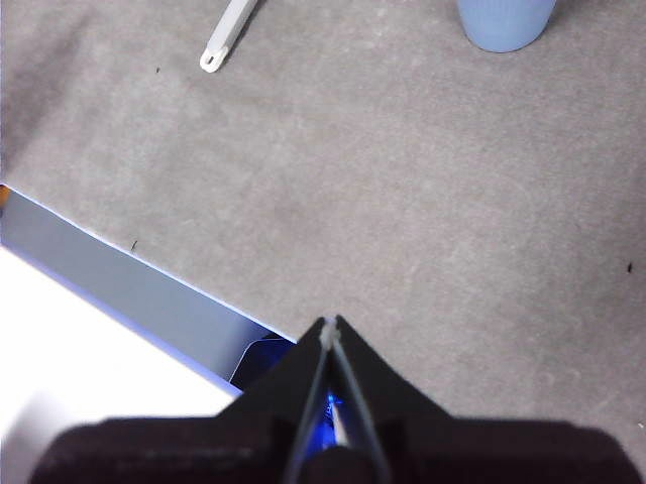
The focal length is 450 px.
> please estimate depth for the spot at 250,266
It's roughly 338 mm from the lens.
> Could you estimate how far the spot at 574,22 is from the camera?
304 mm, roughly.
> quick check: the spot at 104,66 or the spot at 411,364 closer to cam?
It's the spot at 411,364.
> What's the camera depth reading for the spot at 515,129?
The camera is 301 mm from the spot at 515,129.
> Tell me the distance between the spot at 250,266 and the spot at 104,66.
Approximately 256 mm.
